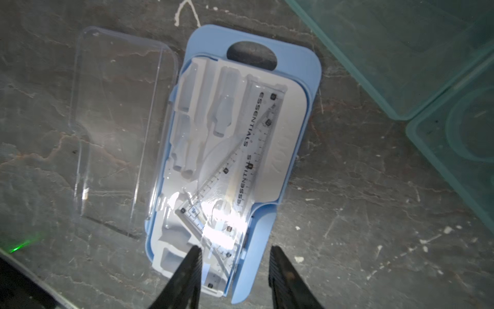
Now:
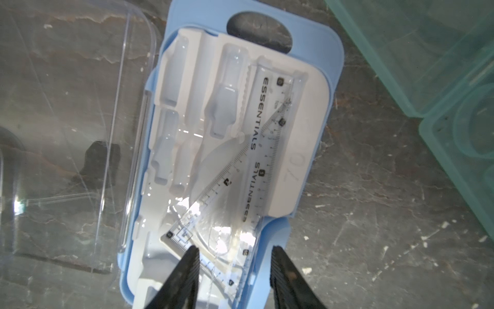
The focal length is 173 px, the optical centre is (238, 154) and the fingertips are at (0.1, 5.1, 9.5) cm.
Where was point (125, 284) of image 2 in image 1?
[149, 245]
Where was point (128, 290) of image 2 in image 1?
[150, 250]
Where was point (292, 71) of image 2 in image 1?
[274, 84]
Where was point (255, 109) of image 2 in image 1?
[247, 114]
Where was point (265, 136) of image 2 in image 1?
[255, 136]
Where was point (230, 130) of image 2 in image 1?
[228, 130]
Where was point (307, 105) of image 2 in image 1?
[286, 111]
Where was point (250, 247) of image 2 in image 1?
[243, 227]
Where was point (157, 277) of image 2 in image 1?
[170, 241]
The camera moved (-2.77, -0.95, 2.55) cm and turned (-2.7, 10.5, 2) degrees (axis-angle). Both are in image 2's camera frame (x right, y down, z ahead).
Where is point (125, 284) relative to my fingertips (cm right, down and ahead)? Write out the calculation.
Same point in image 1: (149, 245)
Lens distortion: small
Without the rotation = (149, 245) rotated by (2.7, -10.5, -2) degrees = (111, 249)
Parallax in y = 249 − 284 = -35 px
Pixels from centre = 249 − 154 = 95 px
Depth = (focal length × move down − pixels from centre × move ahead) / parallax = (173 × (-0.95) − 95 × 2.55) / (-35) = (-164.35 − 242.25) / (-35) = -406.6 / (-35) = 11.6 cm
Right of the camera ≈ -7.5 cm
Down from the camera ≈ 8.1 cm
Offset = (right, down, depth) − fingertips = (-7.5, 8.1, 11.6) − (0.1, 5.1, 9.5) = (-7.6, 3.0, 2.1) cm
If I closed now, would that point be between the fingertips? no
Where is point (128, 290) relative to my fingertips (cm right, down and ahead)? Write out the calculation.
Same point in image 1: (150, 250)
Lens distortion: small
Without the rotation = (150, 250) rotated by (2.7, -10.5, -2) degrees = (112, 254)
Parallax in y = 254 − 290 = -36 px
Pixels from centre = 254 − 154 = 100 px
Depth = (focal length × move down − pixels from centre × move ahead) / parallax = (173 × (-0.95) − 100 × 2.55) / (-36) = (-164.35 − 255) / (-36) = -419.35 / (-36) = 11.6 cm
Right of the camera ≈ -7.4 cm
Down from the camera ≈ 8.5 cm
Offset = (right, down, depth) − fingertips = (-7.4, 8.5, 11.6) − (0.1, 5.1, 9.5) = (-7.5, 3.4, 2.1) cm
If I closed now, would that point be between the fingertips? no
